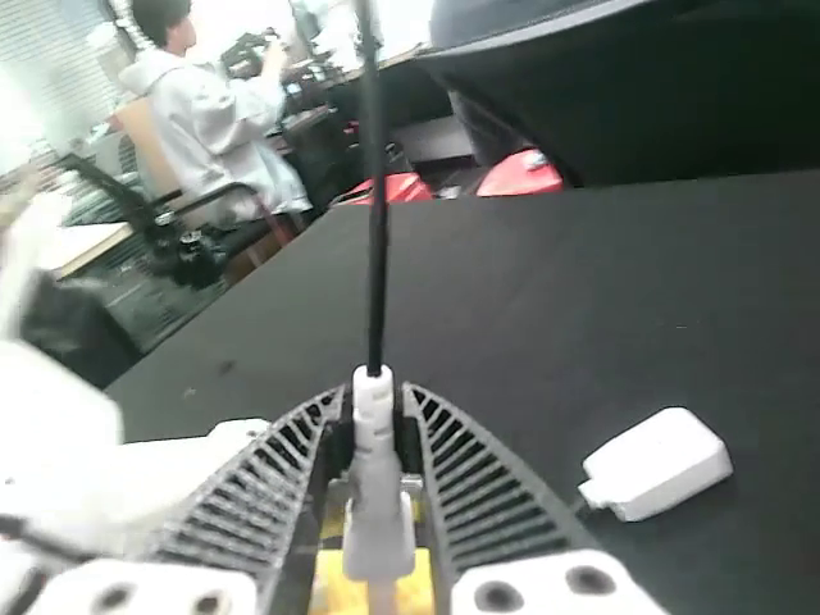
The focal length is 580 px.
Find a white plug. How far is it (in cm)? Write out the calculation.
Location: (670, 458)
Edges: (588, 503), (713, 433)
Size in the image = √((713 - 588)² + (503 - 433)²) = 143 px
Real size ≈ 6.0 cm
Depth = focal length · real size / size in the image = 580 · 6.0 / 143 = 24.3 cm
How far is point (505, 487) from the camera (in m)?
0.093
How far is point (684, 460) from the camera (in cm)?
24.2
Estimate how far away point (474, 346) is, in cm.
38.8
